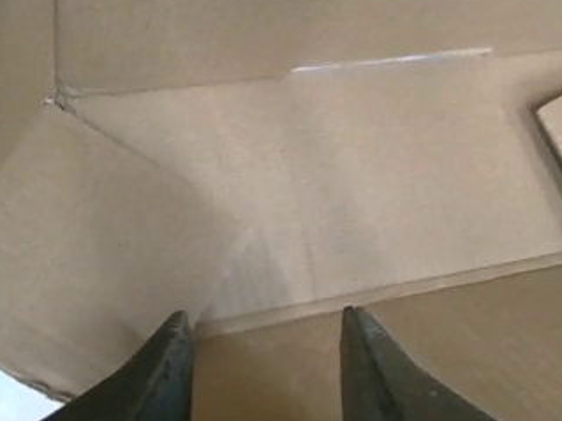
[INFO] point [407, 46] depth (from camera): 20 centimetres
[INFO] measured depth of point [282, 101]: 20 centimetres
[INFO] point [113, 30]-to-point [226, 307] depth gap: 3 centimetres
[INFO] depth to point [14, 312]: 16 centimetres
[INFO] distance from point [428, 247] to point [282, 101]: 6 centimetres
